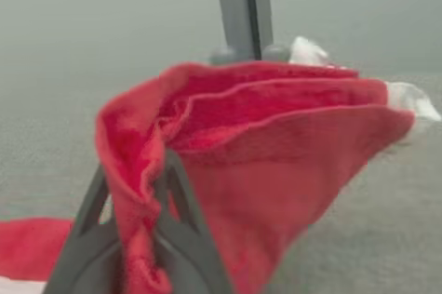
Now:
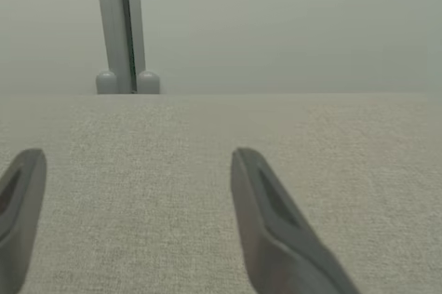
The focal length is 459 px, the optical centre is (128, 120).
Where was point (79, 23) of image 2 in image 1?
out of view
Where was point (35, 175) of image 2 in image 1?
moved
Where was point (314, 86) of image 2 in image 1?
out of view
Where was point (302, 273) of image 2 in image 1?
on the gripper
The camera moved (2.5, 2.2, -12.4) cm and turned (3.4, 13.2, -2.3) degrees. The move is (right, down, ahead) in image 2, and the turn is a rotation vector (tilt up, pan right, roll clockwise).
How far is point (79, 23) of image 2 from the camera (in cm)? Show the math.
Match in image 1: out of view, so can't triangulate
Estimated depth ≈ 77.2 cm
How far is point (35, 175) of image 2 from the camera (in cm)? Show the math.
Match in image 1: it moved, so can't triangulate
Estimated depth ≈ 9.7 cm
